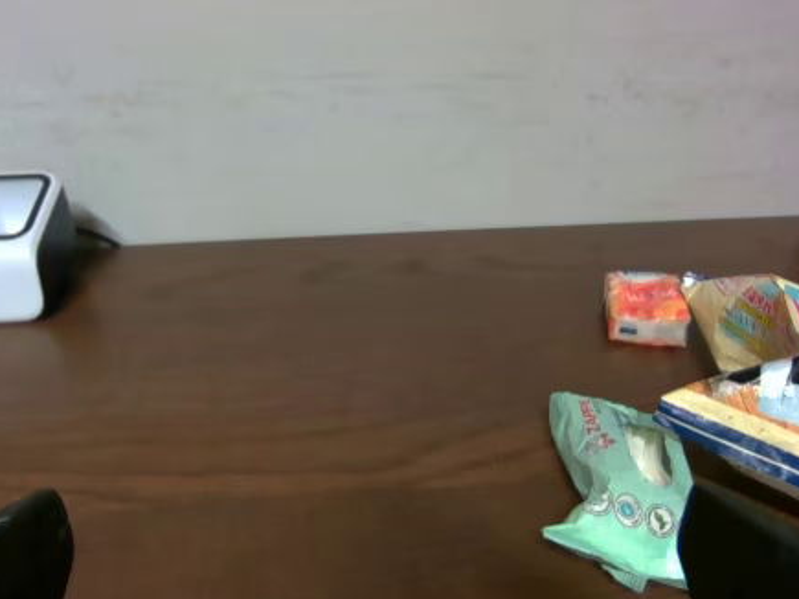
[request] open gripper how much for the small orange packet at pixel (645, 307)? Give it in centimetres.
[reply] 5.5
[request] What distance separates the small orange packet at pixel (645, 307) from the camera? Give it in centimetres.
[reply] 43.8
